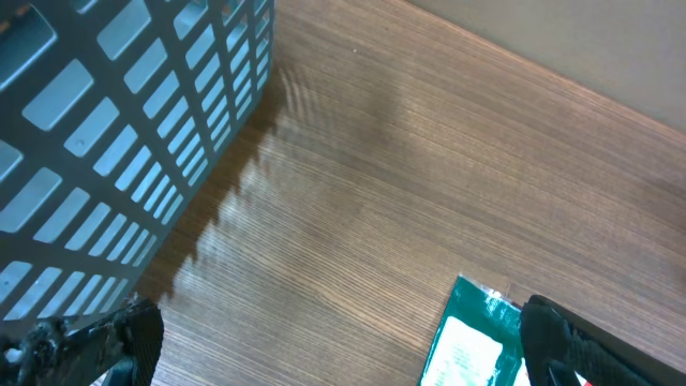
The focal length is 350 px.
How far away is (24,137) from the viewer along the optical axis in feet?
0.385

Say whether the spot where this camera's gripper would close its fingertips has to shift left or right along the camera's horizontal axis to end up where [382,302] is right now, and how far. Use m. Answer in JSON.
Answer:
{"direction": "right", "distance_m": 0.035}

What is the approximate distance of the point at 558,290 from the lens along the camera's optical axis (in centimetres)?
34.3

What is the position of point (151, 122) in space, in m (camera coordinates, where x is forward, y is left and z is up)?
(0.185, 0.103, 0.038)

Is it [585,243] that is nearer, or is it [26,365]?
[26,365]

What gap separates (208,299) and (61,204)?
0.178 m

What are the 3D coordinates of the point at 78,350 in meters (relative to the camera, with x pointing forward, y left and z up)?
(0.066, 0.051, -0.030)

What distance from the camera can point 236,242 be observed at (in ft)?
1.057

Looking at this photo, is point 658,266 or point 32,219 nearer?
point 32,219

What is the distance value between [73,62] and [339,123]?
273 mm

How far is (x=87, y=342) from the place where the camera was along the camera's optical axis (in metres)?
0.069

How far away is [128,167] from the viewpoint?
0.184m

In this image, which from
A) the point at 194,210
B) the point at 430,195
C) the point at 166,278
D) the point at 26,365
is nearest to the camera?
the point at 26,365

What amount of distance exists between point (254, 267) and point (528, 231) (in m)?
0.279

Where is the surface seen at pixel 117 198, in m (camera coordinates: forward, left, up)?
(0.187, 0.123, -0.003)

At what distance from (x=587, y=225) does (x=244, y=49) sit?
0.382 m

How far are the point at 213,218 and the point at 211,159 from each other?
2.40 inches

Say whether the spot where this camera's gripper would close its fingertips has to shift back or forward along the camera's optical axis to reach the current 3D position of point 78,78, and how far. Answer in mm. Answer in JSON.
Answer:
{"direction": "forward", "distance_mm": 33}

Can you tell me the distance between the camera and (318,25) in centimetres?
42.4

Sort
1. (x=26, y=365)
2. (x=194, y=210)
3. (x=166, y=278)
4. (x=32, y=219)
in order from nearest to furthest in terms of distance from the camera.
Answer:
(x=26, y=365) → (x=32, y=219) → (x=166, y=278) → (x=194, y=210)

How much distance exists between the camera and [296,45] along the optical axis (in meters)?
0.409

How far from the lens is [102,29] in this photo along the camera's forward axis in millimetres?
129

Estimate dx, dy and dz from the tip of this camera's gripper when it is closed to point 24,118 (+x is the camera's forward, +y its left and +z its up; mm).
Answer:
(19, 105, 59)

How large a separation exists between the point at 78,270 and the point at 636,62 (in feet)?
1.819

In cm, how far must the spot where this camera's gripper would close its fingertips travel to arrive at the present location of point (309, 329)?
22.7

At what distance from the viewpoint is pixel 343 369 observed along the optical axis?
11.66 inches

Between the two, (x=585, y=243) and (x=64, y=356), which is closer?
(x=64, y=356)
